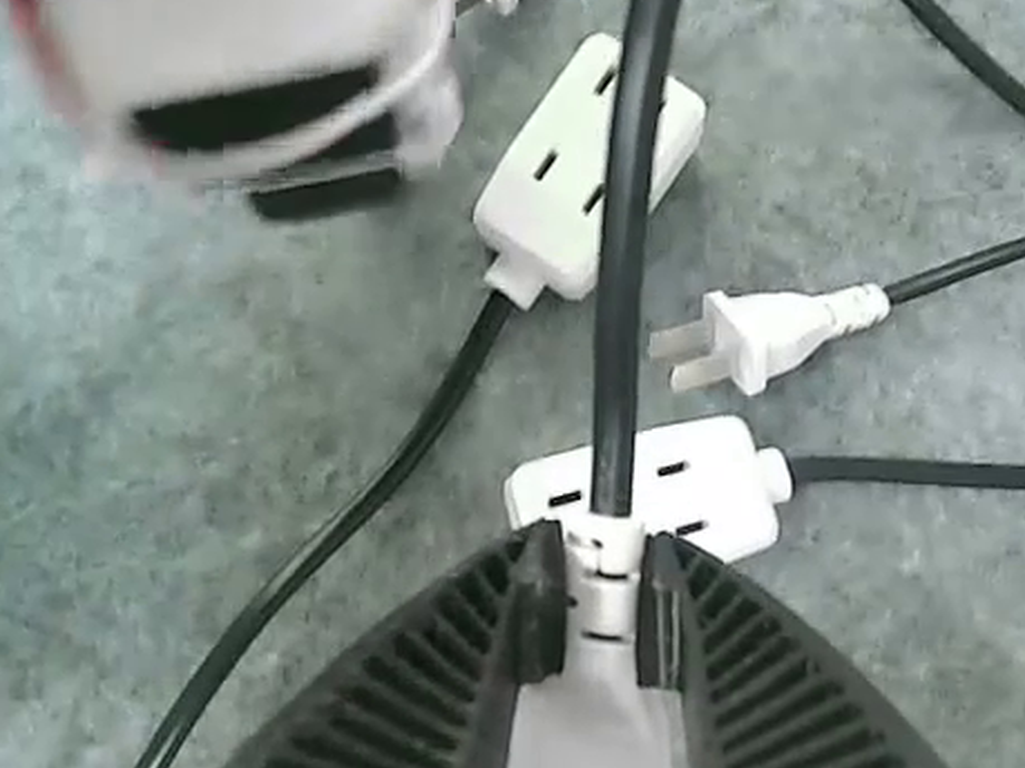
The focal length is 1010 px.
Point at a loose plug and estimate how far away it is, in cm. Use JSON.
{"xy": [769, 333], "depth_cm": 21.2}
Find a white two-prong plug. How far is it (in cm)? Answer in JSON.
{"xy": [592, 720], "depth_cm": 13.1}
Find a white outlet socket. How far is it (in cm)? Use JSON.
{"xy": [675, 490], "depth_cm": 19.3}
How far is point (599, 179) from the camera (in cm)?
20.2
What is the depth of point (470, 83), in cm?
23.7
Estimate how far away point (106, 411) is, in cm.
21.2
